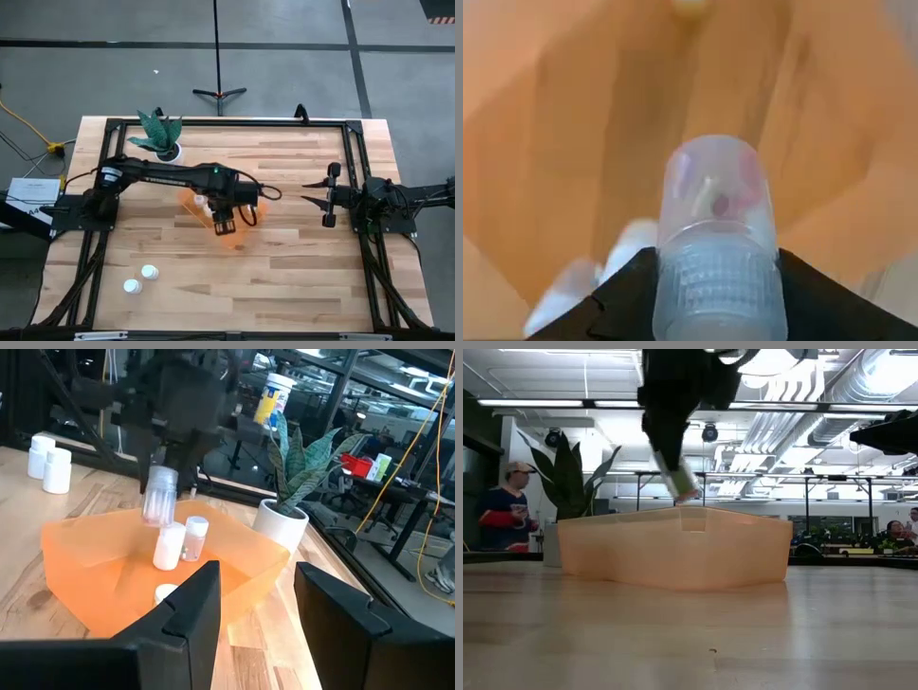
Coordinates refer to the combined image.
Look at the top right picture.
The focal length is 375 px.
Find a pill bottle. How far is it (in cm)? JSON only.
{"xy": [717, 254], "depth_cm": 9.4}
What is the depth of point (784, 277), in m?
0.091
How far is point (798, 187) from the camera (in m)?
0.229
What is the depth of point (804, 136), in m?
0.221
